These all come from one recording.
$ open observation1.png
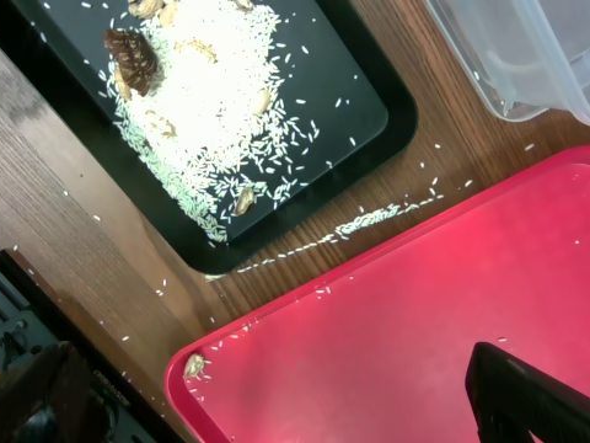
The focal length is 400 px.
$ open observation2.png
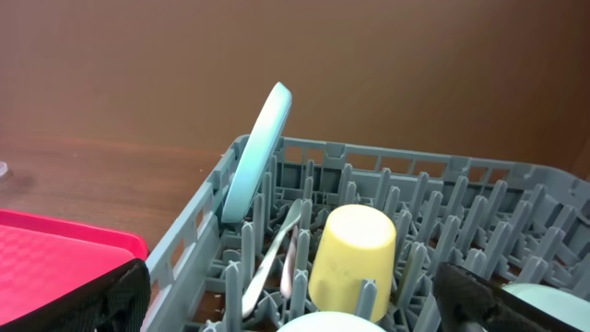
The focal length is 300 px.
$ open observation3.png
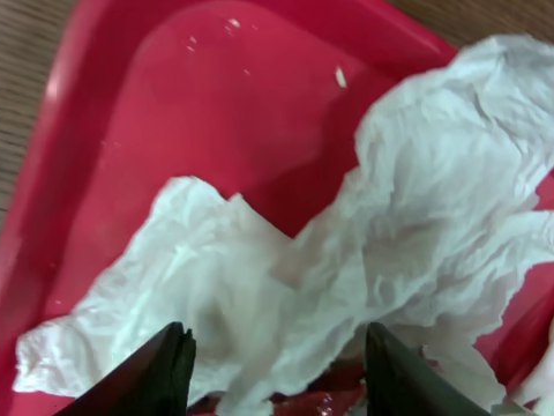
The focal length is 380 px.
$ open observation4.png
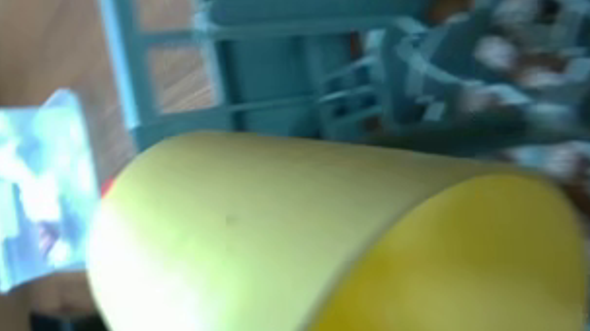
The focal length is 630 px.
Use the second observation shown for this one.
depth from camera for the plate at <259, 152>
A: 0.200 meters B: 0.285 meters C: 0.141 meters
B
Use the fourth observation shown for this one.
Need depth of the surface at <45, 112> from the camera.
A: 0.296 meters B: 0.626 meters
B
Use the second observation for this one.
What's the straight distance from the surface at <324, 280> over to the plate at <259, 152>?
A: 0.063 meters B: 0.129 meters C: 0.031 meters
B
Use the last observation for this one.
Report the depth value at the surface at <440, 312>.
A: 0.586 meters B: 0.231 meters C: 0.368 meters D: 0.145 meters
D
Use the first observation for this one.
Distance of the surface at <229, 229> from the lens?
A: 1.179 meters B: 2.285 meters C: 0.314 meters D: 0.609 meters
C
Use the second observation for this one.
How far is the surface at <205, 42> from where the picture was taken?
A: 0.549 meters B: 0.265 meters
A
